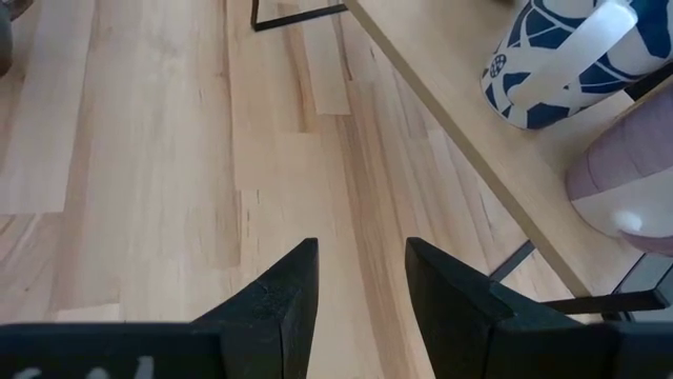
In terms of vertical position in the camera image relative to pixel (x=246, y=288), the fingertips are further up.
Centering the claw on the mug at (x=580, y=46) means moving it 4.3 inches right and 2.5 inches up.
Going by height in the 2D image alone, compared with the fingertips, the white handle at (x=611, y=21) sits higher.
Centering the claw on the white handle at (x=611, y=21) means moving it 4.6 inches right and 2.9 inches up.
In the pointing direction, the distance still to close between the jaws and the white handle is 3.1 inches.
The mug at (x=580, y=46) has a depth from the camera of 6.5 inches.
